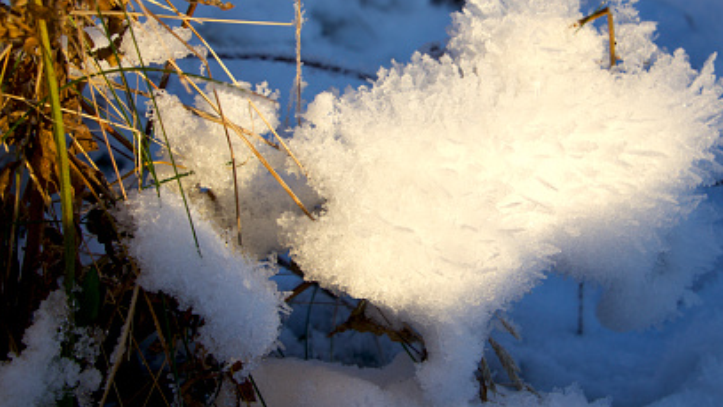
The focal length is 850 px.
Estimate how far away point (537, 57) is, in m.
0.36
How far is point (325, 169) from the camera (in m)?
0.34
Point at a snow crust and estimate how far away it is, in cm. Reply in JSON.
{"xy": [514, 173], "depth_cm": 33.7}
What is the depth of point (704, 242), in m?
0.38
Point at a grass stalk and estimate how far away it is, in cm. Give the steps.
Position in the image: (61, 162)
Opposite edges: (43, 20), (68, 297)
Apparent span = √((68 - 43)² + (297 - 20)²) = 278 px
True span ≈ 9.4 cm
Distance = focal length · true span / apparent span = 850 · 9.4 / 278 = 28.7 cm
